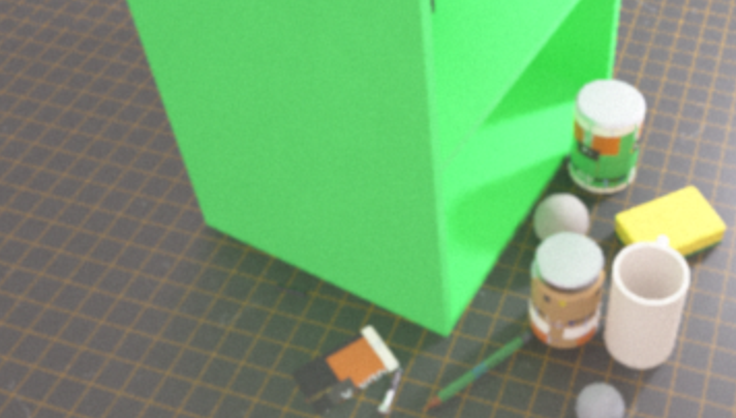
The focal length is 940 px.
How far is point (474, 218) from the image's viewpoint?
3.316ft

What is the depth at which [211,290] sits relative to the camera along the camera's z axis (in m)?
1.00

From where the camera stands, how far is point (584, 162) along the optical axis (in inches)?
39.42

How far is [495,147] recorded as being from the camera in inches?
42.24

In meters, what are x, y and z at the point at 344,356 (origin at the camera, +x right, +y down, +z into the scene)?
(-0.020, 0.140, 0.935)

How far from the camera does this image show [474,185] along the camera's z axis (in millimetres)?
1040

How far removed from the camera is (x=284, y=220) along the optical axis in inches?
37.63

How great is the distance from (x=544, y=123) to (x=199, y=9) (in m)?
0.46

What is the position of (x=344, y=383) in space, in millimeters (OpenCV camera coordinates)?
(-19, 162, 917)

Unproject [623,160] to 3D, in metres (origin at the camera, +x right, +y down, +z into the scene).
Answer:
(0.273, -0.051, 0.985)

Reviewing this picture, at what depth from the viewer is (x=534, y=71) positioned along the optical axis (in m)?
1.15

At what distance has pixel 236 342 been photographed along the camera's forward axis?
0.96 m

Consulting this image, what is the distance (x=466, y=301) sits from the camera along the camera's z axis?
94.8 cm
